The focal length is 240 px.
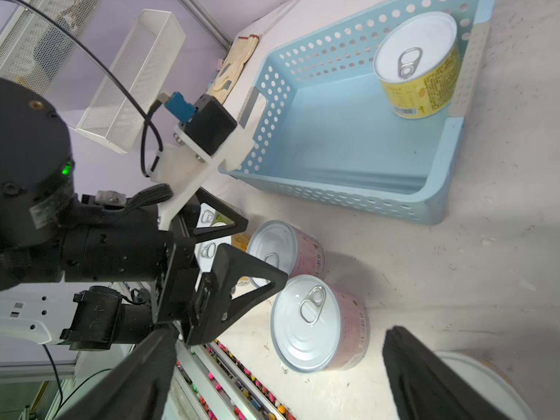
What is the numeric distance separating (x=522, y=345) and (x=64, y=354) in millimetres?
903

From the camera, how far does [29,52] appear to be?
1.413ft

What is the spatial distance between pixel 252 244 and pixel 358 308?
134 mm

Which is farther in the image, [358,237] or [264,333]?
[264,333]

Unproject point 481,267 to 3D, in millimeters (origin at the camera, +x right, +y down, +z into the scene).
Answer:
(167, 44, 206)

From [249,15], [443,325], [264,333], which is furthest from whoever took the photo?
[249,15]

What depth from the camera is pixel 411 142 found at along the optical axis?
0.28 m

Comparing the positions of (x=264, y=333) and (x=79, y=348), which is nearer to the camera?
(x=264, y=333)

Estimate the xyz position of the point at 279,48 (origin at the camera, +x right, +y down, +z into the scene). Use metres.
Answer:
(0.000, -0.237, 0.377)

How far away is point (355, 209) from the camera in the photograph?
0.963ft

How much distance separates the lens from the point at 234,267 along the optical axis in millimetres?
163

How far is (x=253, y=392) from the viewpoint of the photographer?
0.32 meters

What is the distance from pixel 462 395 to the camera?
6.3 centimetres

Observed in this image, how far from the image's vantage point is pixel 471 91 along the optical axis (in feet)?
0.57

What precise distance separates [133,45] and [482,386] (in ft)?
2.80

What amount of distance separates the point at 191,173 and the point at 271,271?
9.3 centimetres

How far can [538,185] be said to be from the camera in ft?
0.66

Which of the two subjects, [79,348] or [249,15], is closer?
[79,348]

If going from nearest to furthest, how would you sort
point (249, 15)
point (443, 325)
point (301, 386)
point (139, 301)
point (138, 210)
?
1. point (138, 210)
2. point (443, 325)
3. point (301, 386)
4. point (139, 301)
5. point (249, 15)

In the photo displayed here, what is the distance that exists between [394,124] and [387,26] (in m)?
0.10

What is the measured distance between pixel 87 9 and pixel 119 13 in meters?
0.17

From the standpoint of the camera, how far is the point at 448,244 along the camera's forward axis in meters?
0.23

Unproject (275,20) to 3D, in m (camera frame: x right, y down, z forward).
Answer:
(-0.013, -0.457, 0.617)
